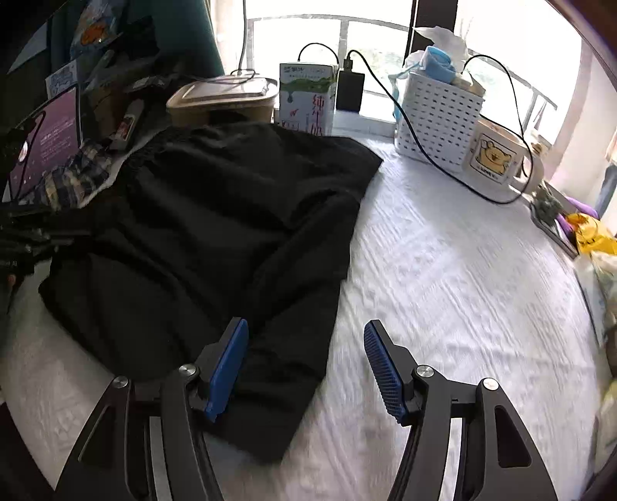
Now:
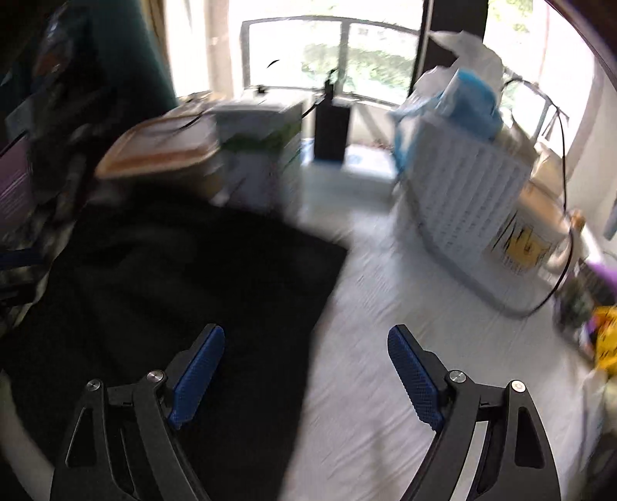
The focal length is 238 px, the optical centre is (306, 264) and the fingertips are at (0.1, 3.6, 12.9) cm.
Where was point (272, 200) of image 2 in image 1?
[317, 125]
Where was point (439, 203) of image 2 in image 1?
[425, 127]
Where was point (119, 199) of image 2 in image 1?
[185, 123]
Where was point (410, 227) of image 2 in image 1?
[407, 145]
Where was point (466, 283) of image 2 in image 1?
[452, 179]
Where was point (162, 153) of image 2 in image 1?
[229, 94]
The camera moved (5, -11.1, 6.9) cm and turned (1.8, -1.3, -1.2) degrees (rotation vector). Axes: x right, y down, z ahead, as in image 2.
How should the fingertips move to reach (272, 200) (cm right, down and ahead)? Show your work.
In image 1: (317, 125)
Lens distortion: too large to triangulate
Depth by eye ~ 19.3 cm
Right of the camera = (x - centre x) * depth / focal length = (272 - 306) * 19.3 / 238 = -2.8 cm
Down from the camera = (y - centre y) * depth / focal length = (200 - 264) * 19.3 / 238 = -5.2 cm
From the fingertips = (right, down, depth) - fingertips = (-2.8, -5.2, 19.3) - (0.1, 3.6, 12.9) = (-2.9, -8.8, 6.4) cm
Between the fingers? no
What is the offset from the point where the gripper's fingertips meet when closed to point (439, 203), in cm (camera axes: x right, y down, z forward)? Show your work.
In image 1: (425, 127)
Lens distortion: too large to triangulate
Depth by eye ~ 15.8 cm
Right of the camera ~ 10.3 cm
Down from the camera ~ -4.7 cm
From the fingertips = (right, down, depth) - fingertips = (10.3, -4.7, 15.8) - (0.1, 3.6, 12.9) = (10.2, -8.3, 2.9) cm
Between the fingers? no
